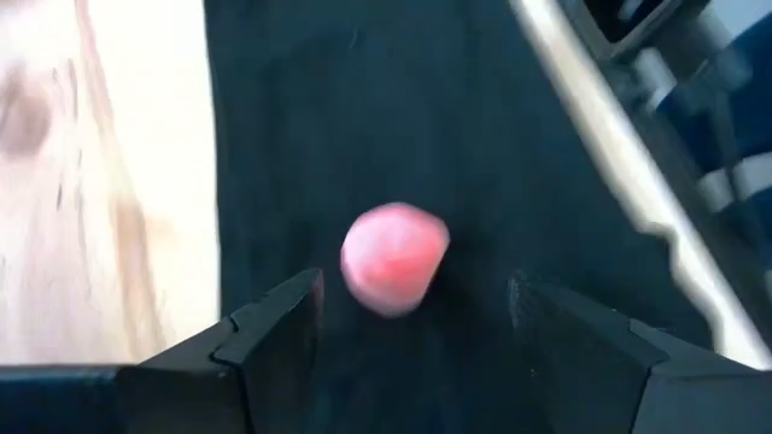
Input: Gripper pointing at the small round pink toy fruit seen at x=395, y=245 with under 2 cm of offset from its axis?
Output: Yes.
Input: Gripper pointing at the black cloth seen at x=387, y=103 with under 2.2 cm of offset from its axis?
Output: No.
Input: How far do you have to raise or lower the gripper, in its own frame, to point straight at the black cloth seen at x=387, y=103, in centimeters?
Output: Up: 4.5 cm.
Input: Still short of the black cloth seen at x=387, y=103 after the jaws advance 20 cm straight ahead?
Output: No.
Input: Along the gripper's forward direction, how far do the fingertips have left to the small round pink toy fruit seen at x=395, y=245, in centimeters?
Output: 1.8 cm.
